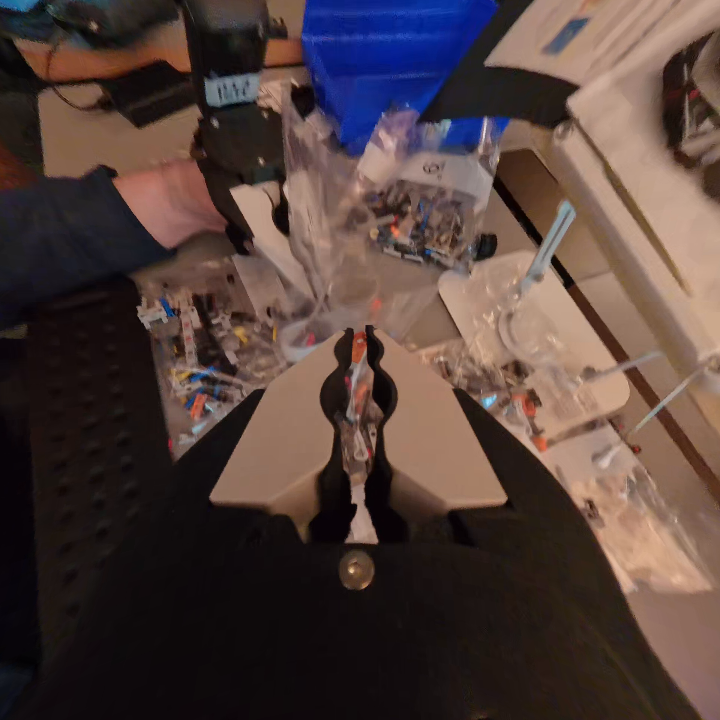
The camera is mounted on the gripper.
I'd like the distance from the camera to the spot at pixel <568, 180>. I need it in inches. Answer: 9.3in.
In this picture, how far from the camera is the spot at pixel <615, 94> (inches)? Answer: 8.2in.
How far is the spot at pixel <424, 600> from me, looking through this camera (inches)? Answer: 1.8in.
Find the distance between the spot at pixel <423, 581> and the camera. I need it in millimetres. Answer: 48mm.
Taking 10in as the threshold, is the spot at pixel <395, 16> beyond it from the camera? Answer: Yes.
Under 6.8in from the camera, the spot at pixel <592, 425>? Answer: No.
